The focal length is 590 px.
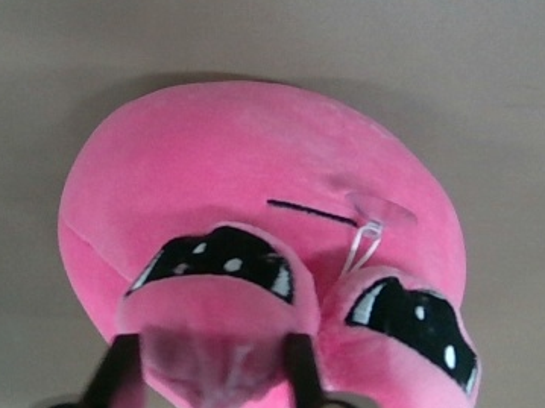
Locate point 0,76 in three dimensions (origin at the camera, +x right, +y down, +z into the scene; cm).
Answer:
(-14.8, -6.9, 30.8)

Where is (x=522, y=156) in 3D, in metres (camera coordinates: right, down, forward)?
(0.139, -0.027, 0.330)

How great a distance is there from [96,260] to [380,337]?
113 millimetres

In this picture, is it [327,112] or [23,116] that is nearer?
[327,112]

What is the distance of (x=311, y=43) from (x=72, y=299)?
0.705ft

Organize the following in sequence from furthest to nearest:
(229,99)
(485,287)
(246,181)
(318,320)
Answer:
(485,287) → (229,99) → (246,181) → (318,320)

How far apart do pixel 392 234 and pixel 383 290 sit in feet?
0.09

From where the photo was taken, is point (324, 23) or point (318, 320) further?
point (324, 23)

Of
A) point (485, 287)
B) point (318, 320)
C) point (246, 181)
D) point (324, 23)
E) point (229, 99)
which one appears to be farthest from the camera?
point (485, 287)

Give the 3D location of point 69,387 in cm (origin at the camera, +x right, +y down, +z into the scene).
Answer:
(-13.6, 12.2, 39.7)

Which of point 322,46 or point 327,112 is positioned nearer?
point 327,112

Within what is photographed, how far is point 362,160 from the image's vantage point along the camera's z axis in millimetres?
220

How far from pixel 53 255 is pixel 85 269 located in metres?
0.14

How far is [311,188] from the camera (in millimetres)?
204

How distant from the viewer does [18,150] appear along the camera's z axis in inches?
12.84

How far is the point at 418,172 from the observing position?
24.4 cm

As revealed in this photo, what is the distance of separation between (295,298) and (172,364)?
36 mm

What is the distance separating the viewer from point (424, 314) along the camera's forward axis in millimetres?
179

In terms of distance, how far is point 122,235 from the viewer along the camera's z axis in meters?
0.21

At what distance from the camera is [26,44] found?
301 mm

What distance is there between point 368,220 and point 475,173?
15.6 cm

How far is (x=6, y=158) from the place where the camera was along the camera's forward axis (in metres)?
0.33

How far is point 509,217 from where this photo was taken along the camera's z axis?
345mm
